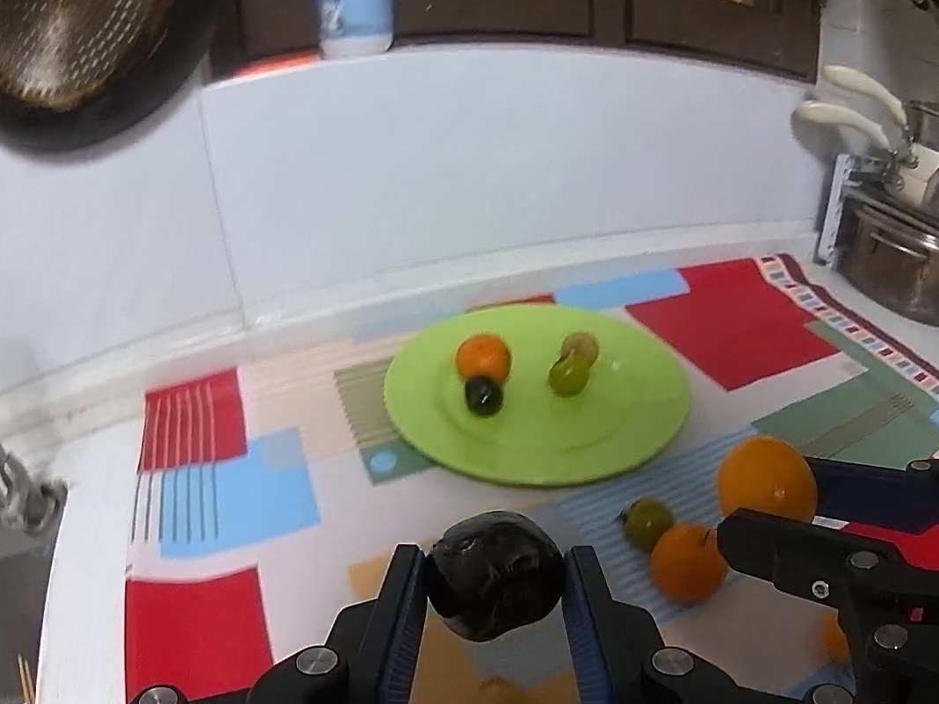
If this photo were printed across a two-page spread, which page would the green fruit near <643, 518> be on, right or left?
right
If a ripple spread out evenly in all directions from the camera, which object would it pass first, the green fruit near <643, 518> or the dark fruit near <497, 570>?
the dark fruit
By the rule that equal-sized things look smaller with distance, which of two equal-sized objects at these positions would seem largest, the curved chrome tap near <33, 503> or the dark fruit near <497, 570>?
the dark fruit
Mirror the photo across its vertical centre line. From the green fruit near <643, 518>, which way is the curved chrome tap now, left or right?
right
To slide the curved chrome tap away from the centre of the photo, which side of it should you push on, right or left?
right
